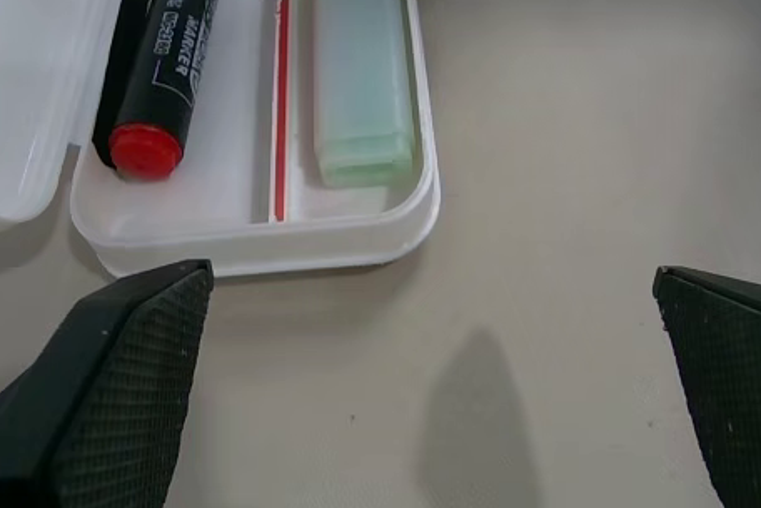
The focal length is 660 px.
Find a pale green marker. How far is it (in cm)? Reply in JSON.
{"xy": [364, 116], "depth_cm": 16.8}
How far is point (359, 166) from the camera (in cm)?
16.3
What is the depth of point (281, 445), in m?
0.142
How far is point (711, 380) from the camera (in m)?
0.088
